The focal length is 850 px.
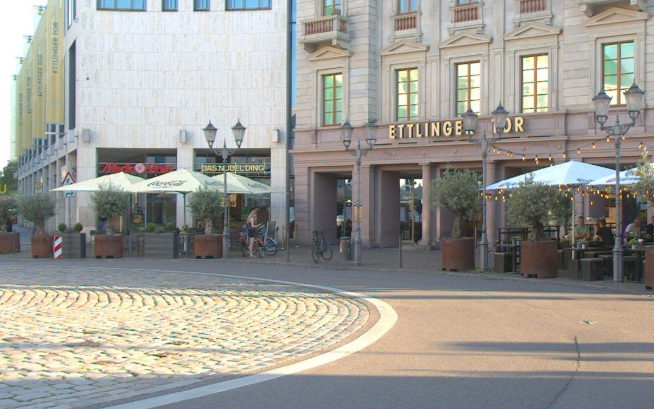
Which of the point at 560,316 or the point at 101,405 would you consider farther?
the point at 560,316

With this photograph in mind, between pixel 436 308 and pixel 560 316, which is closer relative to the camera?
pixel 560 316

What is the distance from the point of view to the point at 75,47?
4160 cm

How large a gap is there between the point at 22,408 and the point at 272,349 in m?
3.24

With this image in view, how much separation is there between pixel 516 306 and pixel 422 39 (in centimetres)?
2279

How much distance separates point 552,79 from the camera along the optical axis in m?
31.0

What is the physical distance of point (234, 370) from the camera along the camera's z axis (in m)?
7.98

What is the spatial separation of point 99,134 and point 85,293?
25.8 metres

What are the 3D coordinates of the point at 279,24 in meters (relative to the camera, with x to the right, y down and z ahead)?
(-2.15, -7.78, 38.97)

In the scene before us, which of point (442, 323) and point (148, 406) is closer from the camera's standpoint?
point (148, 406)

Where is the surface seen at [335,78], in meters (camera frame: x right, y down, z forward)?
(0.37, -5.19, 37.07)

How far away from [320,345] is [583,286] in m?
10.8

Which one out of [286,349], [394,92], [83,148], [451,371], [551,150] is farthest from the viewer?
[83,148]

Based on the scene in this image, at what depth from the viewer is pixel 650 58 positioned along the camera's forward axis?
2815cm

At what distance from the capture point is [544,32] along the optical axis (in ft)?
102

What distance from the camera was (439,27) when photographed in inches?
1344

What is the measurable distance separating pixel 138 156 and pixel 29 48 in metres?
23.9

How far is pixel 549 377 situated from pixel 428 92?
90.4ft

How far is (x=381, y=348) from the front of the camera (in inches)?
364

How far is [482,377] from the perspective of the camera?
304 inches

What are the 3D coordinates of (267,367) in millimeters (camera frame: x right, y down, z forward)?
(-559, 1469, 8137)

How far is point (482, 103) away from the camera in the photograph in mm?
32860

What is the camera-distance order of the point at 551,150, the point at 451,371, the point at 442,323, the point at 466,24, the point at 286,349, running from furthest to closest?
the point at 466,24 > the point at 551,150 > the point at 442,323 > the point at 286,349 > the point at 451,371
